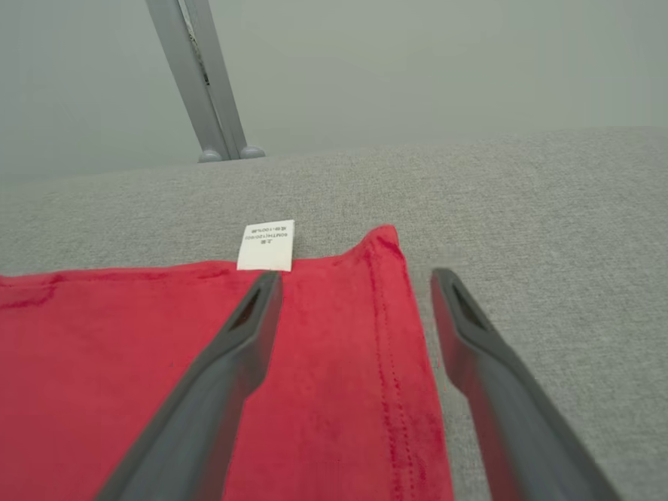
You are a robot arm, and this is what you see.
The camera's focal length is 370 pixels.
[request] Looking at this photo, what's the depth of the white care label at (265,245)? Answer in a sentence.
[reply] Its depth is about 0.188 meters.
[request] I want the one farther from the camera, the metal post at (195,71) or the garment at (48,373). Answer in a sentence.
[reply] That's the metal post.
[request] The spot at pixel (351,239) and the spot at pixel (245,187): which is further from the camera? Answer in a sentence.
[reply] My answer is the spot at pixel (245,187).
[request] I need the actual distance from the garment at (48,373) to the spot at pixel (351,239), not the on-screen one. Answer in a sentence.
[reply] They're about 0.150 meters apart.
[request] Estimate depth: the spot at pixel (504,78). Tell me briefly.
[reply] About 0.519 meters from the camera.
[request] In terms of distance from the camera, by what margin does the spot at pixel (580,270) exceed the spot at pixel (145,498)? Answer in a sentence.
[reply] It's 0.123 meters deeper.
